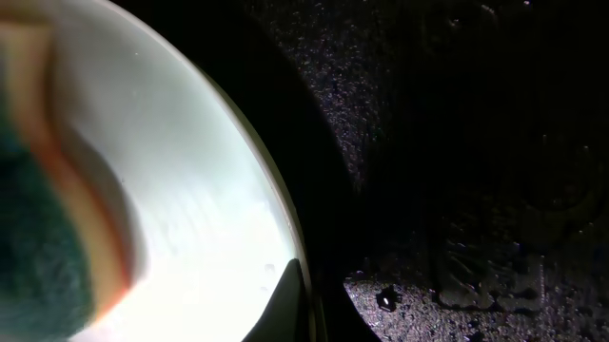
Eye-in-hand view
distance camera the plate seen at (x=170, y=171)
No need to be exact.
104 mm.
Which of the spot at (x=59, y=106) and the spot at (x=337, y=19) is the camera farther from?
The spot at (x=59, y=106).
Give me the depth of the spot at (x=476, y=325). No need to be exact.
86 mm.
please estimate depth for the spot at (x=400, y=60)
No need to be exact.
76 mm.
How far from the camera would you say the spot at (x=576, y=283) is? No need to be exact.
75 mm.
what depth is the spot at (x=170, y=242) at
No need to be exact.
111 mm.
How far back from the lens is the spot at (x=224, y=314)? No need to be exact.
110 mm.
